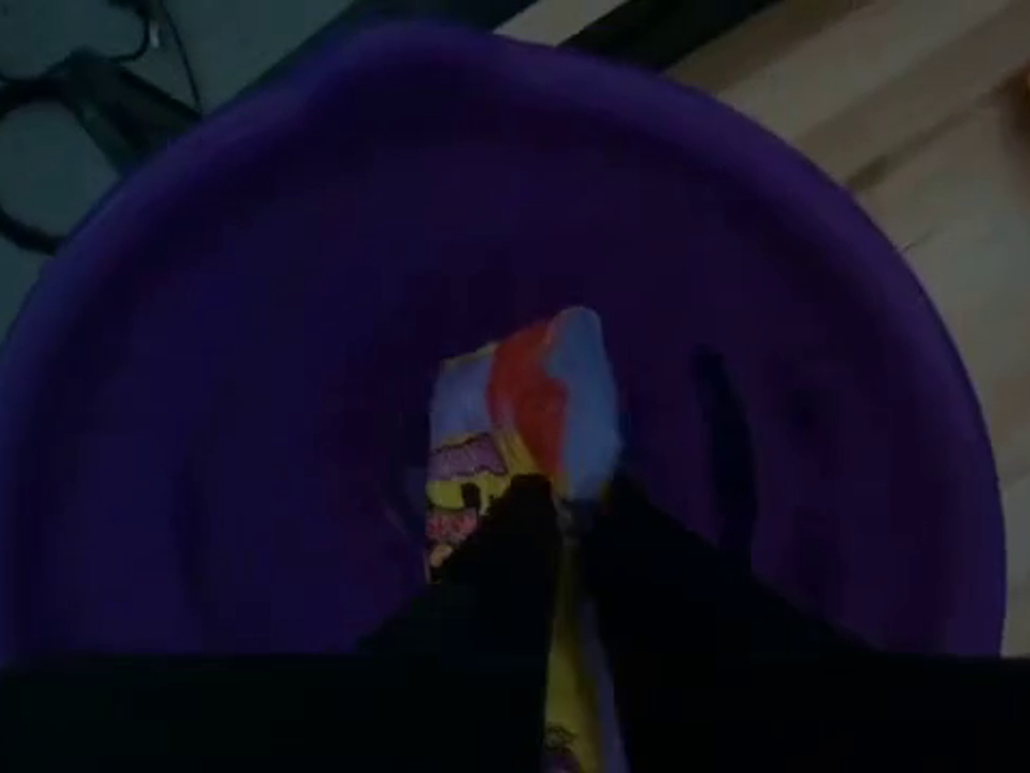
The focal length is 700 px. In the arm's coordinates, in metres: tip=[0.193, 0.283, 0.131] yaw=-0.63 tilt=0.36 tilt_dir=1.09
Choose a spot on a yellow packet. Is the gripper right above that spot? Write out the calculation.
Yellow packet: pixel (522, 419)
Where the gripper would land: (568, 451)
Offset right in the picture ~ -0.009 m
Offset up in the picture ~ 0.014 m
Picture right, in the arm's axes = (cos(yaw), sin(yaw)) = (cos(-0.63), sin(-0.63)) = (0.808, -0.589)
Picture up, in the arm's axes = (-sin(yaw), cos(yaw)) = (0.589, 0.808)
Move = offset right * picture right + offset up * picture up = -0.009 * (0.808, -0.589) + 0.014 * (0.589, 0.808) = (0.001, 0.017) m
Goal = tip + move = (0.193, 0.283) + (0.001, 0.017) = (0.194, 0.300) m
Length of the move = sqrt(0.001**2 + 0.017**2) = 0.017 m
Lined up (within 0.02 m)? 0.017 < 0.02, so yes
